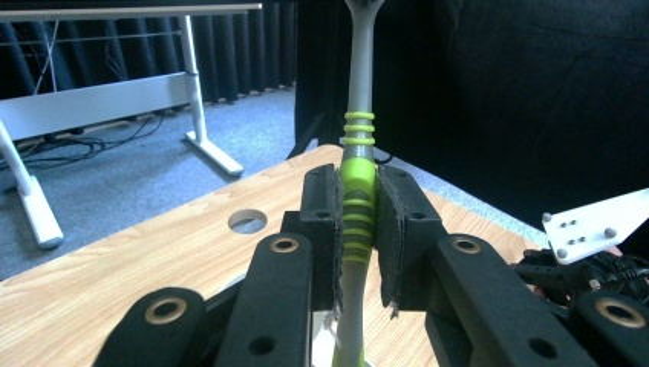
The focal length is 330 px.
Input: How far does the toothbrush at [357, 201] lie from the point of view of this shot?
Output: 10.0cm
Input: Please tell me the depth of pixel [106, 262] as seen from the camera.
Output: 35.7cm
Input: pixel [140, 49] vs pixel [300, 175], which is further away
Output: Pixel [140, 49]
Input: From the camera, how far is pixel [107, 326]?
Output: 29.8cm
